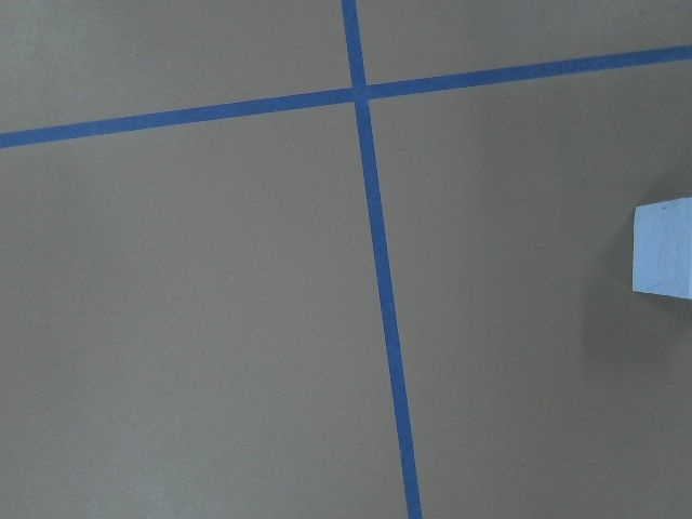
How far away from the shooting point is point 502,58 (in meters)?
0.359

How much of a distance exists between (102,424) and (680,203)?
0.423 metres

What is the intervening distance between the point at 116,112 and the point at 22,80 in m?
0.072

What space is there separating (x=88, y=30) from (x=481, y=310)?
1.141ft

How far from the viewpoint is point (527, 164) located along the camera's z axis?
361mm

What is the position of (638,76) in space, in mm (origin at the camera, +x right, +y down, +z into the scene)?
(210, -133, 360)

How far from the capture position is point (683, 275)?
312 mm

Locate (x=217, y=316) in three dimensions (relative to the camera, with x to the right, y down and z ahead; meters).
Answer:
(-0.093, 0.040, 0.364)

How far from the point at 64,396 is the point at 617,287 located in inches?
16.19

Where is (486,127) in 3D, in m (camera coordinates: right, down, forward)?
(0.100, -0.097, 0.360)

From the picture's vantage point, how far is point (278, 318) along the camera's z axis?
36.4 centimetres

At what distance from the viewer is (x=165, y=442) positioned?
367 mm

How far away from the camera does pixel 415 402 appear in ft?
1.204

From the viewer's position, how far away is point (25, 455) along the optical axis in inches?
14.46

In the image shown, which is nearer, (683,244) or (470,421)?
(683,244)

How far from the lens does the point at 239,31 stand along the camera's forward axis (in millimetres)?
358

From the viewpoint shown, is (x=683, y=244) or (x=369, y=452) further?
(x=369, y=452)

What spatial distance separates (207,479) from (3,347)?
6.96 inches

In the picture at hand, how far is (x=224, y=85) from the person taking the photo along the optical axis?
35.9 cm

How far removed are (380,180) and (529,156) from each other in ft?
0.356

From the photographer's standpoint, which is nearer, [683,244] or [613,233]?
[683,244]
